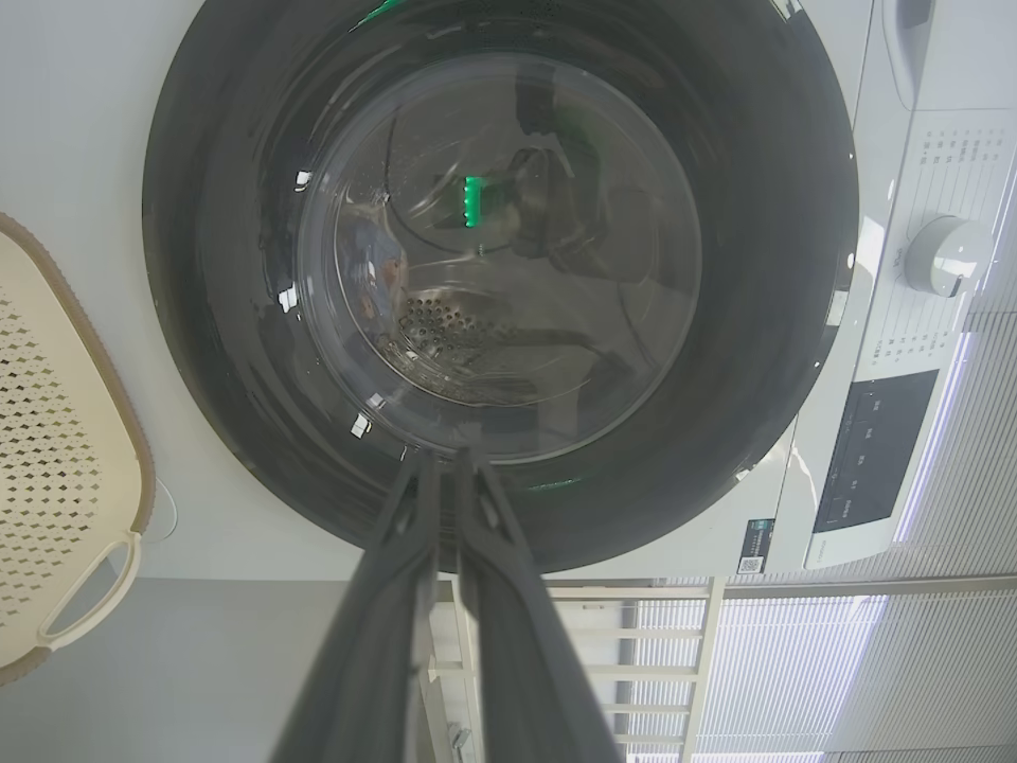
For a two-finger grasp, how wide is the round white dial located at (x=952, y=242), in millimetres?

around 54 mm

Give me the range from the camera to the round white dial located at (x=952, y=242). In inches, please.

around 14.3 in

